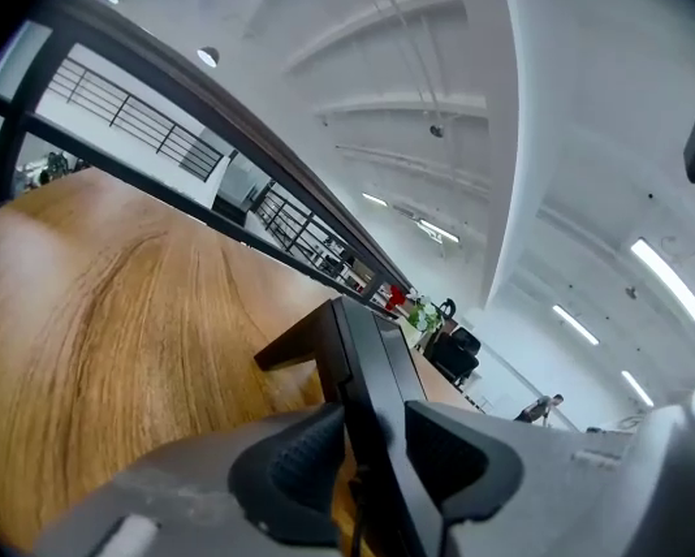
Of point [432, 375] and point [475, 134], the one in front from the camera's view is point [432, 375].
Point [301, 194] appears at a camera distance of 54.1 cm.
Of point [440, 194] and point [345, 233], the one sitting further away is point [440, 194].
Point [473, 299] is at a depth of 441.8 cm.
